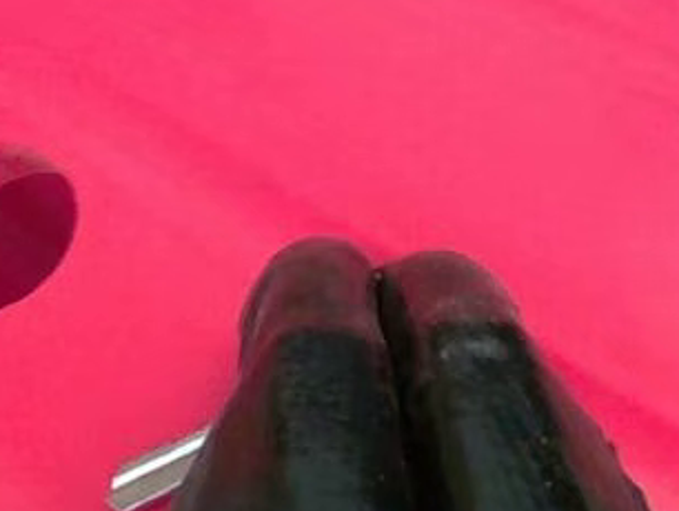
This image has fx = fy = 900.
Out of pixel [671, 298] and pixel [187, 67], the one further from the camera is pixel [187, 67].
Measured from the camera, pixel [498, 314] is 7.3cm away.
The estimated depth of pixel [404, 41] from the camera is 13.7cm.
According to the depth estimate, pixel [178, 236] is 12.2cm from the camera.
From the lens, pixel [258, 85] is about 13.7cm away.
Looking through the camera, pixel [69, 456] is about 10.7cm away.
